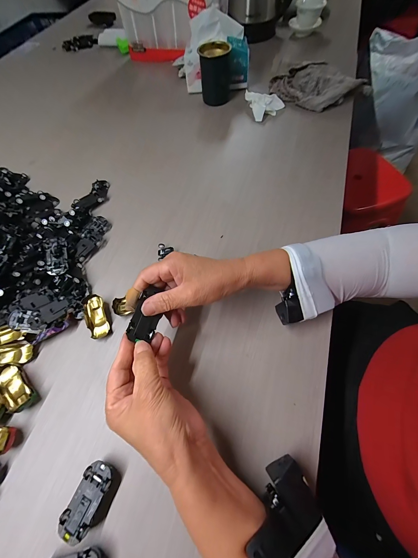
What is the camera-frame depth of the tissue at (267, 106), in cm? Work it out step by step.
Edge pixels: (249, 105), (285, 105)
Real size across the view: about 8.8 cm
Apparent size = 285 - 249 = 36 px
Focal length: about 230 px
Depth = focal length * real size / apparent size = 230 * 8.8 / 36 = 56.2 cm
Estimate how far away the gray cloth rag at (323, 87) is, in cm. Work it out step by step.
Edge pixels: (269, 90), (366, 80)
Real size across the view: about 23.8 cm
Apparent size = sqrt((366 - 269)^2 + (90 - 80)^2) = 98 px
Depth = focal length * real size / apparent size = 230 * 23.8 / 98 = 55.9 cm
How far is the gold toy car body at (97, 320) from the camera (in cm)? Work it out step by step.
Edge pixels: (92, 294), (102, 339)
Real size across the view: about 6.7 cm
Apparent size = sqrt((102 - 92)^2 + (339 - 294)^2) = 46 px
Depth = focal length * real size / apparent size = 230 * 6.7 / 46 = 33.5 cm
